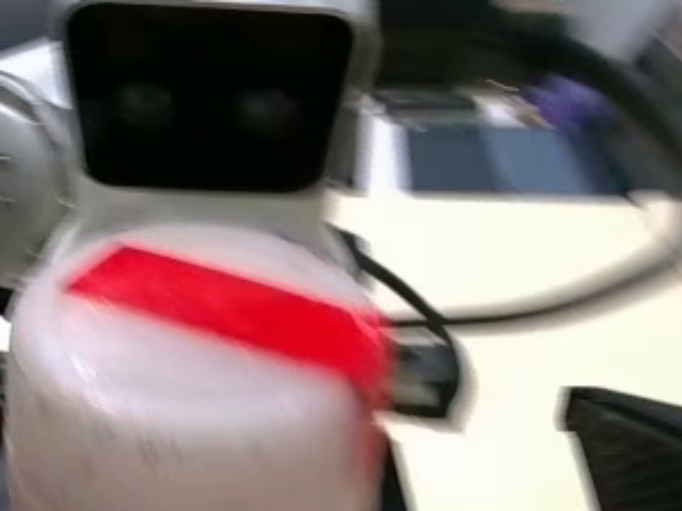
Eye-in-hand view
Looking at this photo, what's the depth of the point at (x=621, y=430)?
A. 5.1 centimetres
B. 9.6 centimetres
B. 9.6 centimetres

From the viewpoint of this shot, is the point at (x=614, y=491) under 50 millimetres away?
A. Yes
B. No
B. No

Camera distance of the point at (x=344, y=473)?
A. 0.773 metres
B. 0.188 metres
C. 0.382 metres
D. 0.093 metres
D. 0.093 metres

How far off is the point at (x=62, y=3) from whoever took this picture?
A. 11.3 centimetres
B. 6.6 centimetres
A. 11.3 centimetres

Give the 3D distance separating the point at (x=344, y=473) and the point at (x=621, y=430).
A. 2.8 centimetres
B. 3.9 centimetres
A. 2.8 centimetres

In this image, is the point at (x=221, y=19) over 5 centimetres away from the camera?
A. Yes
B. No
A. Yes

